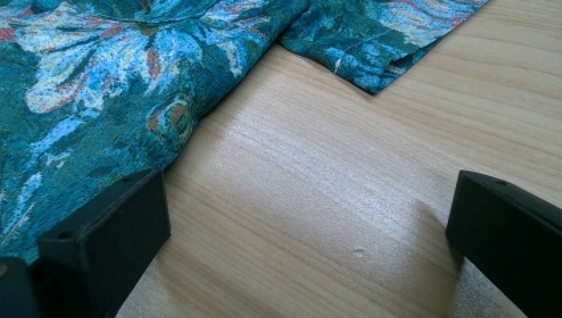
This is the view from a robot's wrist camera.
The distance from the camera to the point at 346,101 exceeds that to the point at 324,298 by three centimetres.
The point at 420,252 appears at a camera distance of nine centimetres.
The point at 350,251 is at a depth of nine centimetres.
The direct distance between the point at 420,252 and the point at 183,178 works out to eight centimetres.
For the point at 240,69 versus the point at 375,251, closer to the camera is the point at 375,251.
